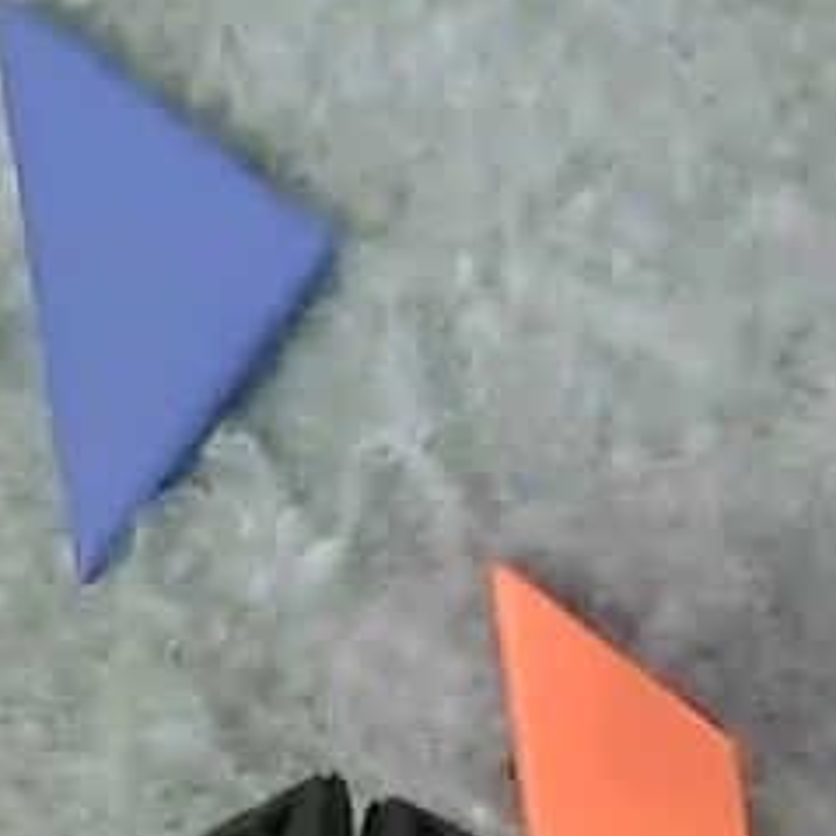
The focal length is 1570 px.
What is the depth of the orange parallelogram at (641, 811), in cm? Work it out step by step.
True size ≈ 2.6 cm
Edges: (526, 828), (744, 797)
Size in the image = √((744 − 526)² + (828 − 797)²) = 220 px
Depth = focal length × true size / size in the image = 1570 × 2.6 / 220 = 18.6 cm
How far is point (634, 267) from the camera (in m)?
0.192
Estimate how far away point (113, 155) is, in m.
0.178
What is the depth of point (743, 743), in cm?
19.1
